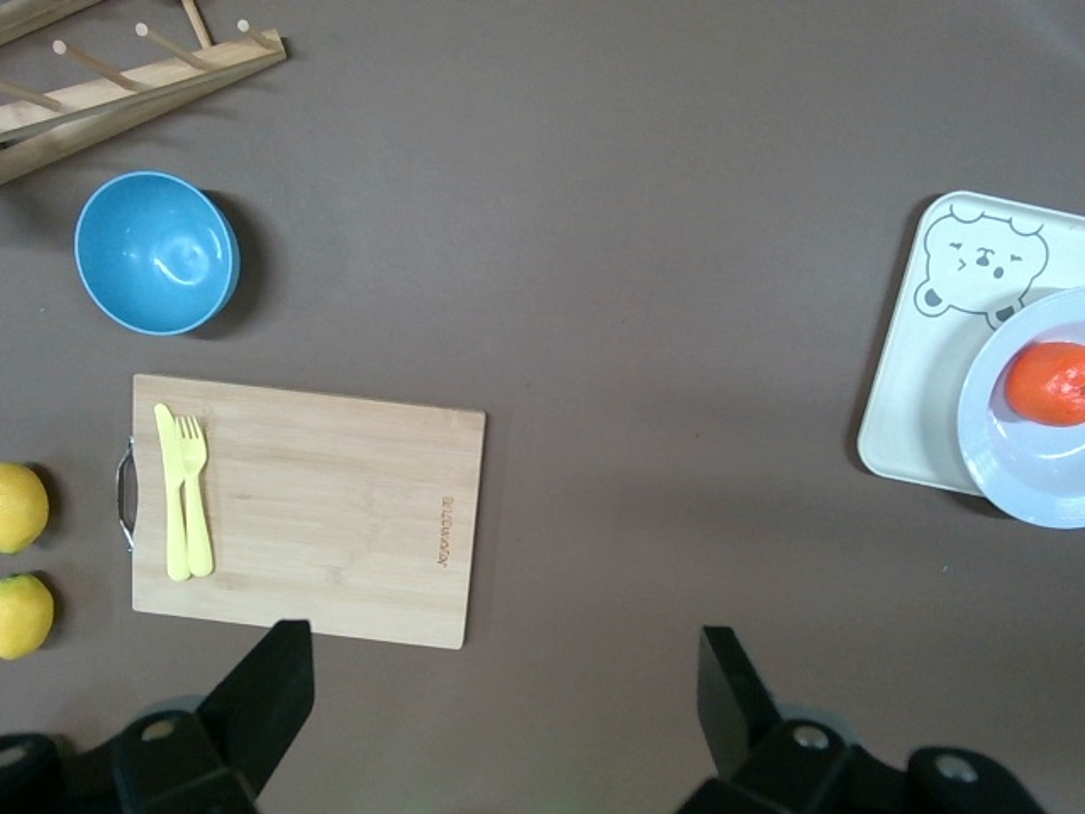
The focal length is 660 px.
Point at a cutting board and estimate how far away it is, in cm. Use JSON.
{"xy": [321, 509], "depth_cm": 62.7}
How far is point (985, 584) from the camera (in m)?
0.649
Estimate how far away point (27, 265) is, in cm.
60.5
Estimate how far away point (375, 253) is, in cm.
60.1
